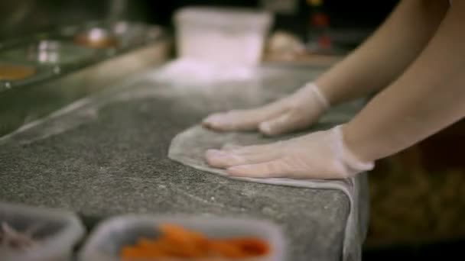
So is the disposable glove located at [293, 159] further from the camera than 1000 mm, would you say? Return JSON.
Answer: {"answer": false}
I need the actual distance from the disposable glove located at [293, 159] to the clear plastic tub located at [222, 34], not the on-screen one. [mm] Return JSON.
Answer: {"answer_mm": 605}
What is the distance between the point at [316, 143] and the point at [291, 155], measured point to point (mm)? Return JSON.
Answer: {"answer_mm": 33}
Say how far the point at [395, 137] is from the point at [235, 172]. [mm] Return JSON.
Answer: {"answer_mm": 192}
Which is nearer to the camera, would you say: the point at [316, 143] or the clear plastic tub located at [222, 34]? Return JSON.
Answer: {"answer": "point at [316, 143]"}
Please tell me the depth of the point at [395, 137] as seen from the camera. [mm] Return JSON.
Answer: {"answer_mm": 831}
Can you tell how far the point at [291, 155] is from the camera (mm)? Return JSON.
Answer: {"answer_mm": 872}
